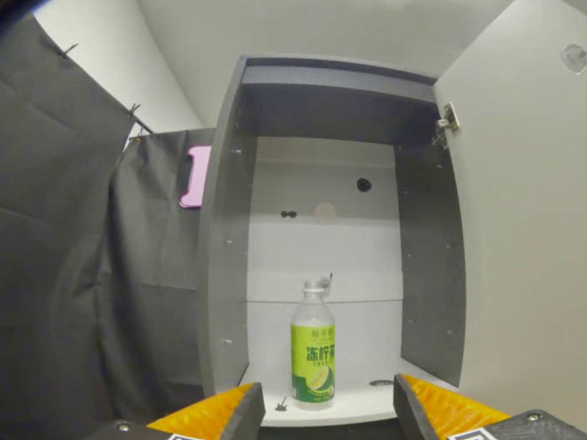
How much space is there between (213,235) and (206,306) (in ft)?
0.327

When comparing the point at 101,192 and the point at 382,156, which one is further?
the point at 101,192

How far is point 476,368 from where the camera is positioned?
0.267 m

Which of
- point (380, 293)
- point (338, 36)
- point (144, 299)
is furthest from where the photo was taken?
point (338, 36)

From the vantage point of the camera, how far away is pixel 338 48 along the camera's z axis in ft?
6.103

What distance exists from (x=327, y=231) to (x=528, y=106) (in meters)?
0.502

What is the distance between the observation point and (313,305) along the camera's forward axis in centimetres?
36.8

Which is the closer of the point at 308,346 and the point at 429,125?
the point at 308,346

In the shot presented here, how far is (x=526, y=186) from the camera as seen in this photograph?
9.25 inches

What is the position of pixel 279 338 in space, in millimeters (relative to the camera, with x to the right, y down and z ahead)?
(-35, 291, 547)

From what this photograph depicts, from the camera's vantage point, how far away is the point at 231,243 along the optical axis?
17.31 inches

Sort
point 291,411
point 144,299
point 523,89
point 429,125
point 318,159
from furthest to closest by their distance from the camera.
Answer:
point 144,299
point 318,159
point 429,125
point 291,411
point 523,89

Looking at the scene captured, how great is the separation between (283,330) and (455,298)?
36.3 cm

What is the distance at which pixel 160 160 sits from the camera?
1.147 meters

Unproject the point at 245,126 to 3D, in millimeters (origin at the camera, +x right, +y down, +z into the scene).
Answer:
(-97, -206, 503)

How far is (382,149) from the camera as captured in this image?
2.331 feet

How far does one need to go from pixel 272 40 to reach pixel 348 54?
0.657 m

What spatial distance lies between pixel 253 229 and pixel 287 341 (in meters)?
0.295

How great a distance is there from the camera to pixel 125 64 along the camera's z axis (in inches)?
53.51

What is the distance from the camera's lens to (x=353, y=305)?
0.580 meters

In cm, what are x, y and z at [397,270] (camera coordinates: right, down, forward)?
(24.7, 13.5, 60.8)

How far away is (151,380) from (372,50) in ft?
9.086

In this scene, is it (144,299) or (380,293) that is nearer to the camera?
(380,293)
